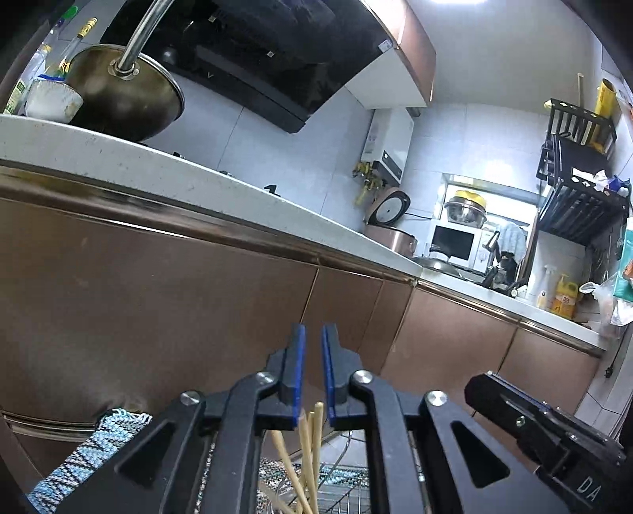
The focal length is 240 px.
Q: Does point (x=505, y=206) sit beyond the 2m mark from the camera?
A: No
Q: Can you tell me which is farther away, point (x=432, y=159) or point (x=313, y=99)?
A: Point (x=432, y=159)
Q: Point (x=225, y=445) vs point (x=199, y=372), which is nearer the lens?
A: Point (x=225, y=445)
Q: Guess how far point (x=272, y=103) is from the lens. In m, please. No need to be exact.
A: 0.76m
